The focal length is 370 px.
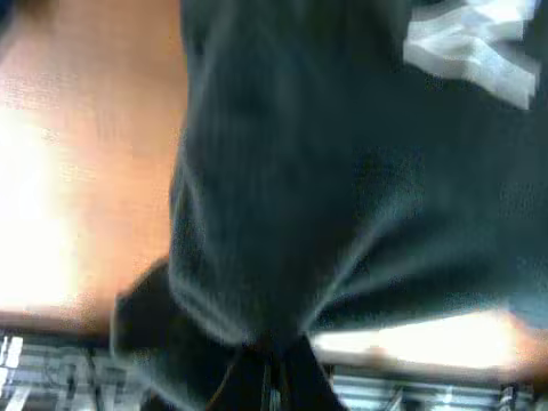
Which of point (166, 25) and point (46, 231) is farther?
point (46, 231)

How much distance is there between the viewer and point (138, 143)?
0.826 feet

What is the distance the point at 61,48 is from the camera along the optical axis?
0.220 metres

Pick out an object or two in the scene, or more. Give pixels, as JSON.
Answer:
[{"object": "cloth", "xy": [370, 194]}]

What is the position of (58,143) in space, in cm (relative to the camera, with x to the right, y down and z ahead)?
(-14.2, -4.1, 24.6)

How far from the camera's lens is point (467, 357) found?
1.311 feet

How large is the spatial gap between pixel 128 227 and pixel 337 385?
10.00 inches

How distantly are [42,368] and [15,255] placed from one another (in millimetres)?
111

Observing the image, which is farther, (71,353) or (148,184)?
(71,353)

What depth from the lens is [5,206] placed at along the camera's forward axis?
0.866 ft

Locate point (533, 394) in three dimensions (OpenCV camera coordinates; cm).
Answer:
(30.8, 22.4, 42.9)

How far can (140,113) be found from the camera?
0.242 meters

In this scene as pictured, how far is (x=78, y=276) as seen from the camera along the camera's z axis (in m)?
0.299

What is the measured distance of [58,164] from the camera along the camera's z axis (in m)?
0.253

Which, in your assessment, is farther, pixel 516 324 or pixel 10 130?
pixel 516 324

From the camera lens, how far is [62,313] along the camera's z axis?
1.033 ft

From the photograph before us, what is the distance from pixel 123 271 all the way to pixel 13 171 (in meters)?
0.106

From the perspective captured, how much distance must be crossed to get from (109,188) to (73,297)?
0.109 metres
